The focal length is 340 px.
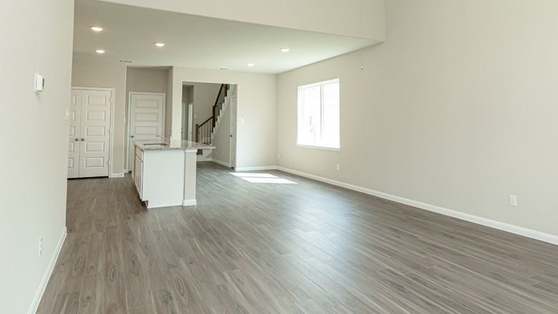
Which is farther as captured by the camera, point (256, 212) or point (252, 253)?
point (256, 212)

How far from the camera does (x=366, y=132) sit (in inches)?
239

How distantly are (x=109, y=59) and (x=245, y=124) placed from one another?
11.3 feet

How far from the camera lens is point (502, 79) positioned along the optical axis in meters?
3.98

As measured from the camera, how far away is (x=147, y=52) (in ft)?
21.1

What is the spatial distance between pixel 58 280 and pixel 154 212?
209 centimetres

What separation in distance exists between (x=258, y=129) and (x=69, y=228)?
225 inches

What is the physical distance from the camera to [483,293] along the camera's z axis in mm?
2385

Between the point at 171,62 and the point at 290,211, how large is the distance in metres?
4.70

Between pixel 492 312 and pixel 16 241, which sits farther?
pixel 492 312

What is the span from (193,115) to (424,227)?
10069 millimetres

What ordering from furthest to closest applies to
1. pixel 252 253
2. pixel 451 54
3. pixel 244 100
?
1. pixel 244 100
2. pixel 451 54
3. pixel 252 253

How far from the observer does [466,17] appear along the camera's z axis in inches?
171

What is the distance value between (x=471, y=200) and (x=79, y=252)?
14.7 ft

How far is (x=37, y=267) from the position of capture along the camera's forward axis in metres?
2.12

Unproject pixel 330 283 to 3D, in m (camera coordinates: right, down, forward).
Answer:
(0.38, 0.94, 2.51)

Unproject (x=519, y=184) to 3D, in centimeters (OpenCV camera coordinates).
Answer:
(274, 31, 383)

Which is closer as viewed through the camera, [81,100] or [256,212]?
[256,212]

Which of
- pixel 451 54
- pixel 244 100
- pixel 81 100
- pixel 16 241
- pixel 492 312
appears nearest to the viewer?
pixel 16 241

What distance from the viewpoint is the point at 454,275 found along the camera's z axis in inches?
106

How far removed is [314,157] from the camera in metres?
7.65

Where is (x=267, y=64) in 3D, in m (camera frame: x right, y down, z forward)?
(-0.25, -2.10, 7.55)

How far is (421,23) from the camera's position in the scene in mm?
4937
